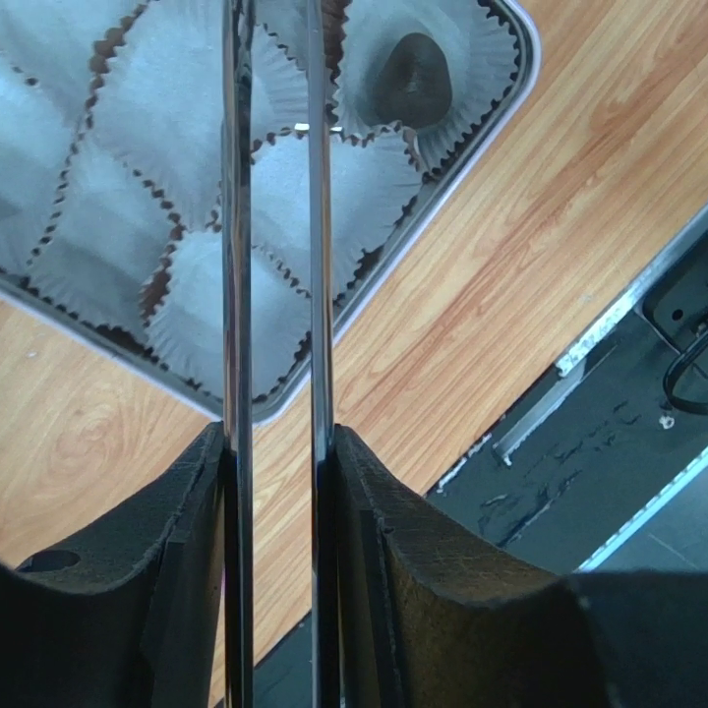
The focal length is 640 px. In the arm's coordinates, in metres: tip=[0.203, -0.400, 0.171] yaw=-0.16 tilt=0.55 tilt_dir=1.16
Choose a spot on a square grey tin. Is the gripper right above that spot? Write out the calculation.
Square grey tin: at (406, 229)
Where the gripper would land: (232, 291)
Offset right in the image ≈ 0.066 m
Offset up in the image ≈ 0.033 m
Image right, in the arm's axes = (cos(yaw), sin(yaw)) = (cos(-0.16), sin(-0.16)) = (0.987, -0.159)
Image up, in the arm's axes = (-sin(yaw), cos(yaw)) = (0.159, 0.987)
Move = offset right × image right + offset up × image up = 0.066 × (0.987, -0.159) + 0.033 × (0.159, 0.987) = (0.070, 0.022) m
Goal = tip + move = (0.203, -0.400) + (0.070, 0.022) = (0.273, -0.378) m
Length of the move = √(0.070² + 0.022²) = 0.073 m
Lined up (within 0.02 m)? 0.073 ≥ 0.02, so no
